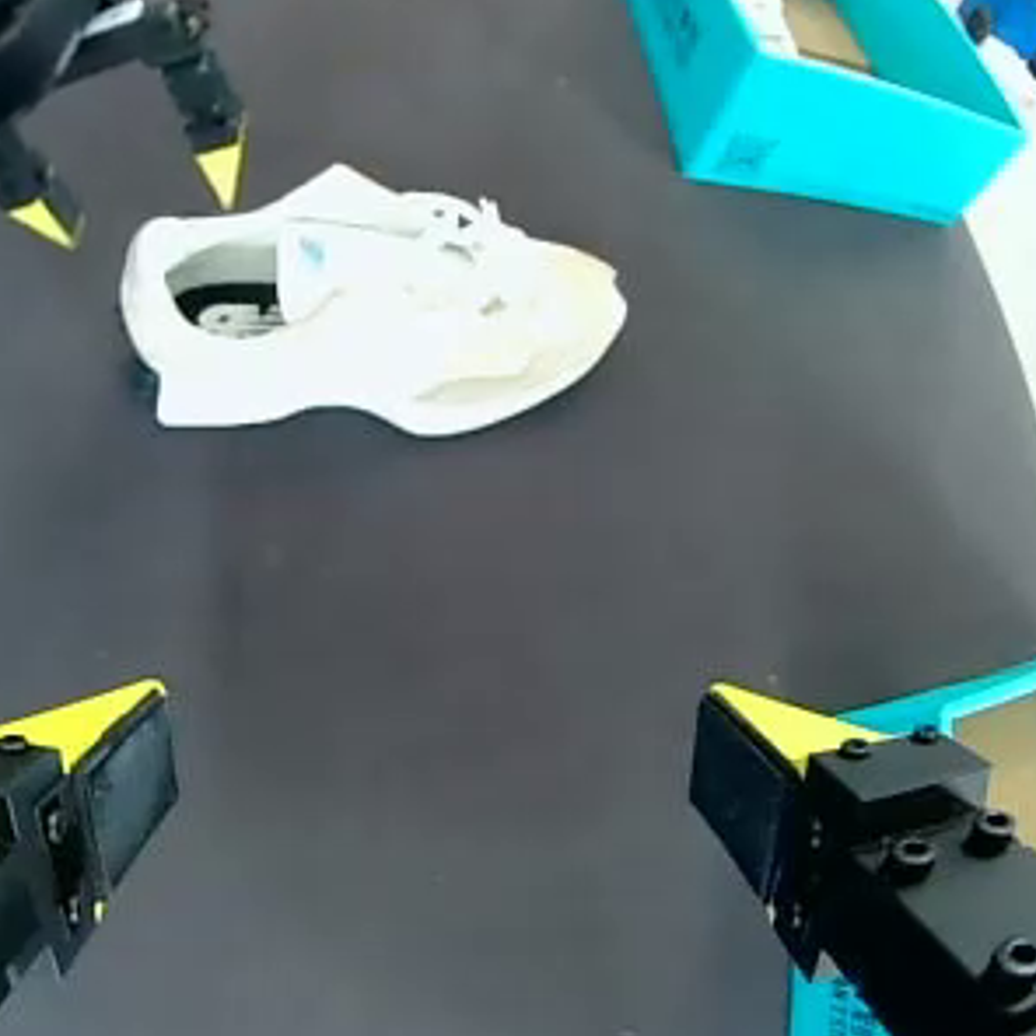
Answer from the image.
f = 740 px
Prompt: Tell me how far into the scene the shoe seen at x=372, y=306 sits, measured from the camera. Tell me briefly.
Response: Looking through the camera, the shoe seen at x=372, y=306 is about 13.7 in away.

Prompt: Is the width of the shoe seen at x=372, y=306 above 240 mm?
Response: no

